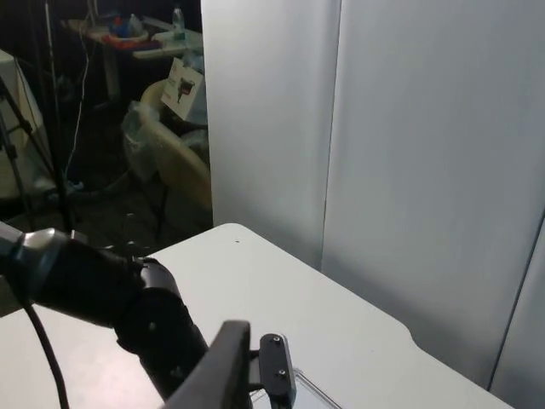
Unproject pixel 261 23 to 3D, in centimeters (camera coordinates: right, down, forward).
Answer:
(-2.0, -37.3, 99.2)

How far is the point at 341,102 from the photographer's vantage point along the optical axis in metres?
0.91

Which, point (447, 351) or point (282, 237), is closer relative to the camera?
point (447, 351)

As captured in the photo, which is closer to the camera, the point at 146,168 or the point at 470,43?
the point at 470,43

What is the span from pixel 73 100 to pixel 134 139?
1.15m

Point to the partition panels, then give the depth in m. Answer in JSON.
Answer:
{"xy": [410, 170], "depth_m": 0.845}

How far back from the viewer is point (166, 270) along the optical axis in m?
0.42

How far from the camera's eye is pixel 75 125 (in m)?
3.15

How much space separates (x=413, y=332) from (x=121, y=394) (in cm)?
52.3

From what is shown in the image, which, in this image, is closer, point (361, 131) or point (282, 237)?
point (361, 131)

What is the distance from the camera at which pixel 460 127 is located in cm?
75.2

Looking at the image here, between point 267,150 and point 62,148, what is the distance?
235.5 cm

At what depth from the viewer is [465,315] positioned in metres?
0.86

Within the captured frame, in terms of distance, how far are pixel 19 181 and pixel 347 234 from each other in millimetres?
1898

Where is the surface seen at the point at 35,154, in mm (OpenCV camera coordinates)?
(-1175, -323, 2606)

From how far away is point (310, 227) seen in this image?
1.09 m

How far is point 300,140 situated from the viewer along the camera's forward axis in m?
1.02

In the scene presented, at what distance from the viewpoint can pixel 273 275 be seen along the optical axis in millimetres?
1027
